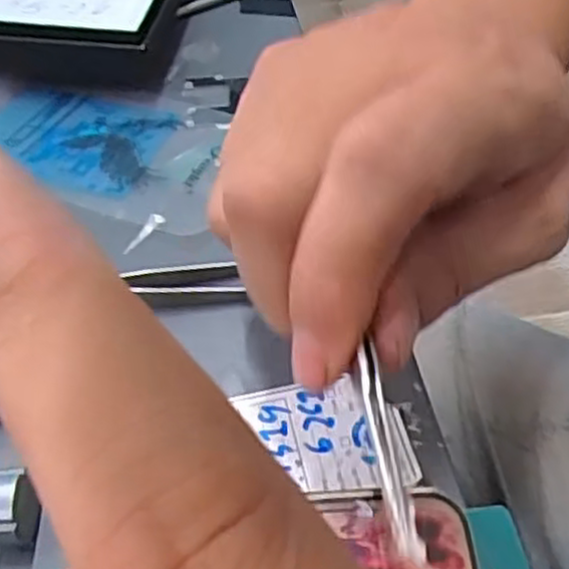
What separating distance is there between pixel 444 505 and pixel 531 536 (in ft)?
1.028

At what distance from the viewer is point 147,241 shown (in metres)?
0.255

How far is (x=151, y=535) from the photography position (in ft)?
0.216

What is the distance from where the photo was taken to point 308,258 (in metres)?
0.150

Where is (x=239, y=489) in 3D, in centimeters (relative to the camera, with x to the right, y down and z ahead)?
(-0.4, 1.8, 6.8)

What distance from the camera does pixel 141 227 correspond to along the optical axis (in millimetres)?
258

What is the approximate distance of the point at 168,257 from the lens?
0.251m

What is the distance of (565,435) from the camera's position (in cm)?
43.5

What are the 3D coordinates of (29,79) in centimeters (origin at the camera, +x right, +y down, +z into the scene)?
(-10.8, -8.6, 31.5)

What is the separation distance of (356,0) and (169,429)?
206.3cm

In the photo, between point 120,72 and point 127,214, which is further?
point 120,72

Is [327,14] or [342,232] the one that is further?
[327,14]

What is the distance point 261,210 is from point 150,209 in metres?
0.116

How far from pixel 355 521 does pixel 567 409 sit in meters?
0.320

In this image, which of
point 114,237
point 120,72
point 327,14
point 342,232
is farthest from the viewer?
point 327,14

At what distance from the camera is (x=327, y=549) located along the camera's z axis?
69 millimetres

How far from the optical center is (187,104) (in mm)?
306

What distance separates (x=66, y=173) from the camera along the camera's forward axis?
0.918 ft

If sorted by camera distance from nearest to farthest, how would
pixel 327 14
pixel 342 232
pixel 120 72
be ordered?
pixel 342 232 → pixel 120 72 → pixel 327 14

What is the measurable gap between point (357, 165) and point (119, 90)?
0.655 ft

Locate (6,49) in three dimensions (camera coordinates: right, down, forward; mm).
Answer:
(-114, -96, 306)

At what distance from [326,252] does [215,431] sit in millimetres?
80

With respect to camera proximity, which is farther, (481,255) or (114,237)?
(114,237)
